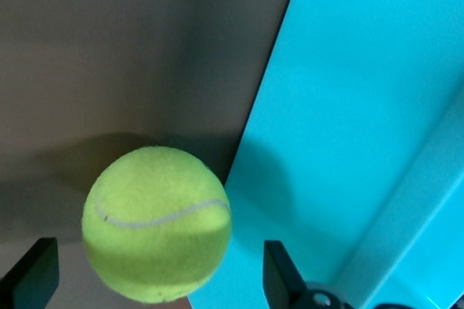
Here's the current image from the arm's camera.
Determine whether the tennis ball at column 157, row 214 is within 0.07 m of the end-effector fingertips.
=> yes
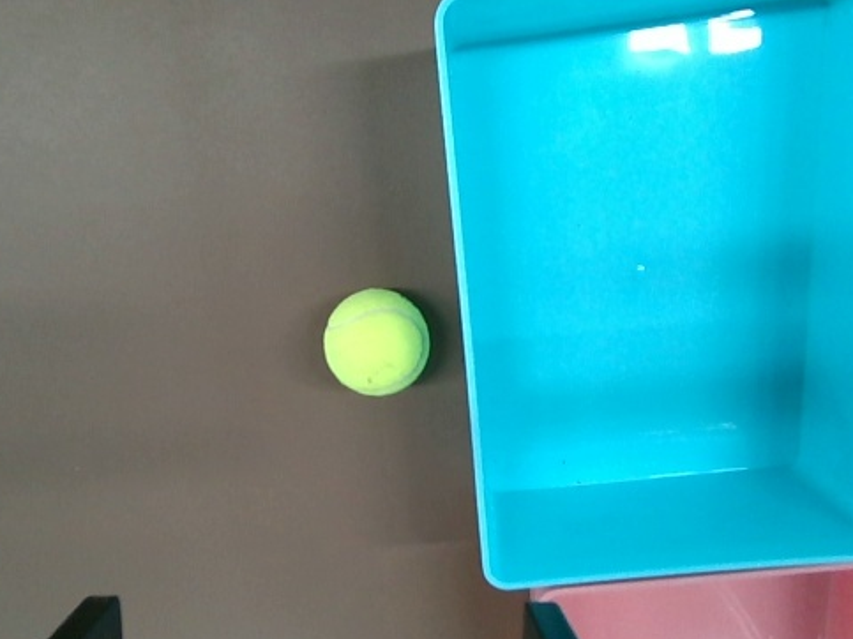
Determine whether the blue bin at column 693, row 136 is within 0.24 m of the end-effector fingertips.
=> no
